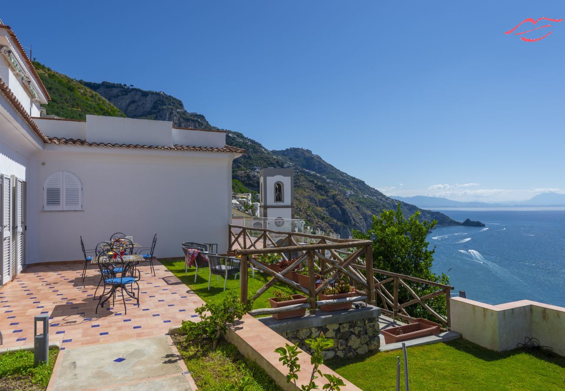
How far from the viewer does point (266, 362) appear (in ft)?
10.9

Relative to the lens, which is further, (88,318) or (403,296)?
(403,296)

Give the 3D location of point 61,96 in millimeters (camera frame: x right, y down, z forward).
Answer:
(-33502, -15018, 53562)

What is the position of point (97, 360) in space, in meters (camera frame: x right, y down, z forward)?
(-2.04, 1.82, 3.88)

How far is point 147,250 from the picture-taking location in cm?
1188

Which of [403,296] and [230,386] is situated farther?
[403,296]

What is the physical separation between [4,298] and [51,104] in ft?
168

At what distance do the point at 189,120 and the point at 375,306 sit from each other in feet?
250

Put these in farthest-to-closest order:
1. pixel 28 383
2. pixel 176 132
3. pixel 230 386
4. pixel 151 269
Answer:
pixel 176 132, pixel 151 269, pixel 28 383, pixel 230 386

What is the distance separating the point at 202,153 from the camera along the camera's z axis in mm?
12227

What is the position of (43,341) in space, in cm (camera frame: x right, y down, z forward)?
(-252, 155, 373)

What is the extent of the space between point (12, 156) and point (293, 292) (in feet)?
24.2

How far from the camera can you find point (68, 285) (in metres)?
7.93

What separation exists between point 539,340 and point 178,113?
7916 cm

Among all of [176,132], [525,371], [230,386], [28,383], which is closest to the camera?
[230,386]

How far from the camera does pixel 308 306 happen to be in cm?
552

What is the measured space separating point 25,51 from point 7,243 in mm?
8670

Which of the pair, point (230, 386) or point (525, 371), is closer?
point (230, 386)

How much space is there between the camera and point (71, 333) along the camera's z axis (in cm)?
486

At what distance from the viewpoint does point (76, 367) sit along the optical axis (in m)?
3.67

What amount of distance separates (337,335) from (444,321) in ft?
10.6

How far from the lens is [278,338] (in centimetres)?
392

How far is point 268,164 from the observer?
3012 inches
